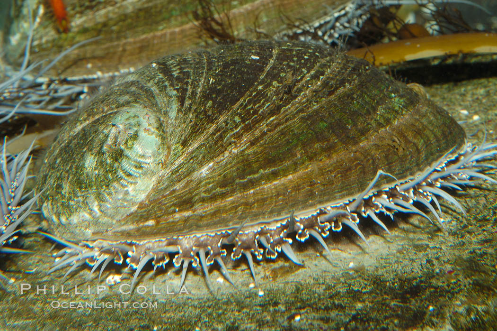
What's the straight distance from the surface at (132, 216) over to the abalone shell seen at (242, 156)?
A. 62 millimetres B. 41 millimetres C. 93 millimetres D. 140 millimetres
B.
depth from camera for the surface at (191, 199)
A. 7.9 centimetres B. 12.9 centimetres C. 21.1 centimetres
B.
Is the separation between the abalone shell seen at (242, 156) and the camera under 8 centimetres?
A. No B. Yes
A.
